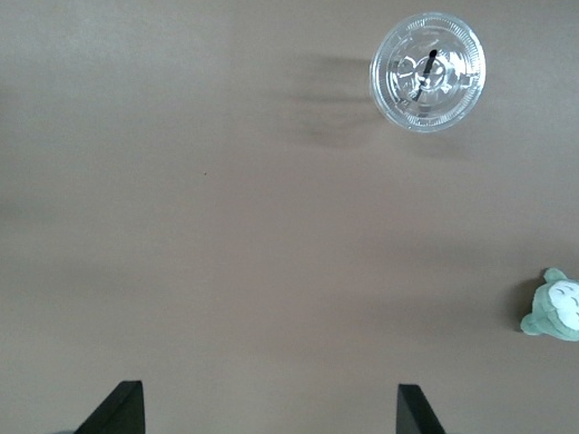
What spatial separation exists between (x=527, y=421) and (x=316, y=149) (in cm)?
50.1

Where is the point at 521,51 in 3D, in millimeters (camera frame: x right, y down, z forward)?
(271, -193, 500)

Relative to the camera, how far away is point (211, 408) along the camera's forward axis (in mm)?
610

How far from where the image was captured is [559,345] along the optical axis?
0.58 m

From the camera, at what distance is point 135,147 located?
53.4 cm

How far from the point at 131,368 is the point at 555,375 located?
1.966ft

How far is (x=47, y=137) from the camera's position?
1.751 ft

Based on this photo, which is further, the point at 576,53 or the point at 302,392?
the point at 302,392

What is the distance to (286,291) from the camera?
1.867ft

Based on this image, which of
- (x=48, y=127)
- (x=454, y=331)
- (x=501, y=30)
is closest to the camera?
(x=501, y=30)

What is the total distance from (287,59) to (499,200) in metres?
0.31

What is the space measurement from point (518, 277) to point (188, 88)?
484 millimetres

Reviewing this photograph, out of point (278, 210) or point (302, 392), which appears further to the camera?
point (302, 392)

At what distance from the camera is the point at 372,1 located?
49.3 cm

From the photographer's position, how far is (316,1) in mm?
495

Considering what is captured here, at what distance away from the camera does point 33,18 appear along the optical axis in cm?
50.6

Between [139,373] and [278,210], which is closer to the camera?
[278,210]

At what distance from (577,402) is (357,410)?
31.9 cm

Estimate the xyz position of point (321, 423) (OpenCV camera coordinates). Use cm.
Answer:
(4.6, 30.1, 61.1)

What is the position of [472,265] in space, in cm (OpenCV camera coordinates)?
(24.1, 6.4, 55.6)

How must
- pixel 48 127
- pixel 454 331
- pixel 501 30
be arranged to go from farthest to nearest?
pixel 454 331 → pixel 48 127 → pixel 501 30

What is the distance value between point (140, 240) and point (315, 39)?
1.074 feet

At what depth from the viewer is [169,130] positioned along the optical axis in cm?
52.9
